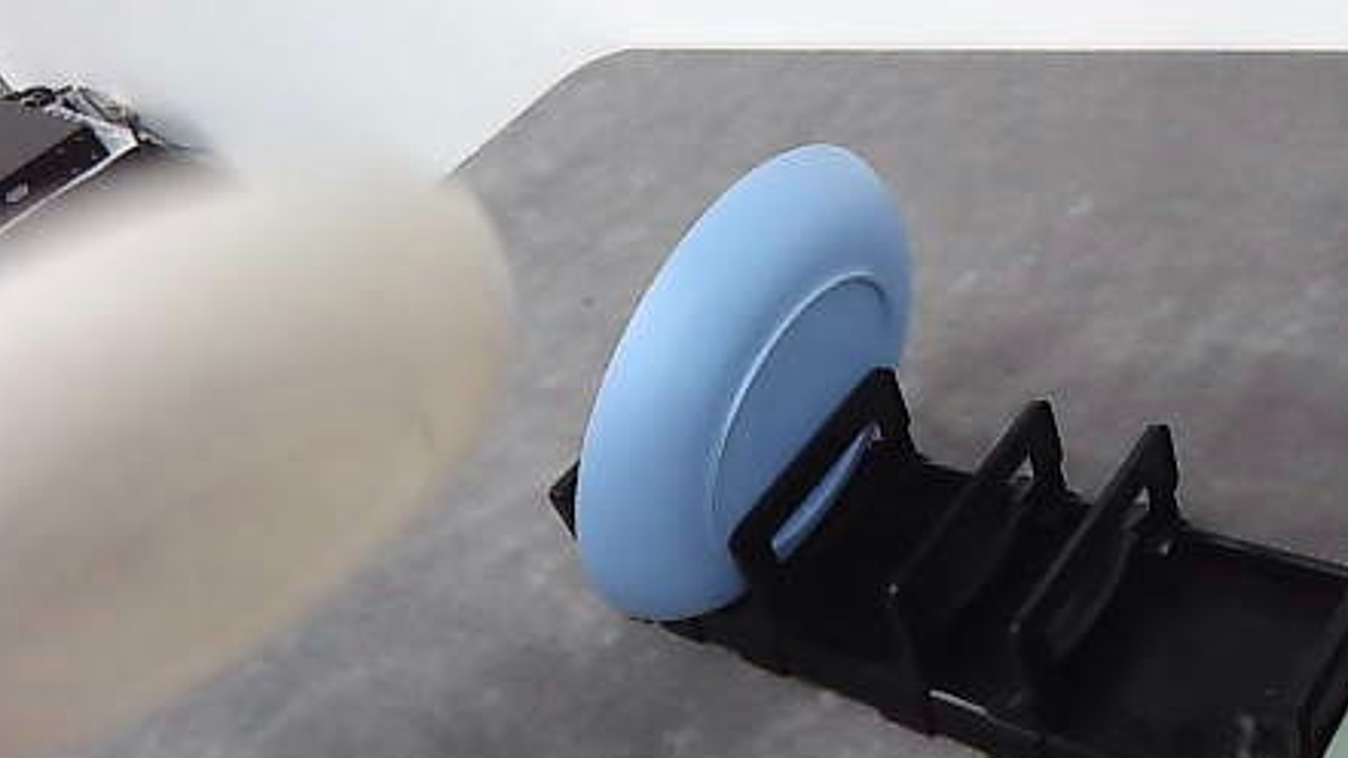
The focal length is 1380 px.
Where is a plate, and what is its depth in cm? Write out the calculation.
Position in the image: (777, 304)
Opposite edges: (595, 584), (875, 175)
Size in the image = √((875 − 595)² + (584 − 175)²) = 496 px
Real size ≈ 18.4 cm
Distance = focal length × real size ÷ size in the image = 1380 × 18.4 ÷ 496 = 51.2 cm
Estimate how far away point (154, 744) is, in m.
0.675
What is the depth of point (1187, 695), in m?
0.489
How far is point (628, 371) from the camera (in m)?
0.450
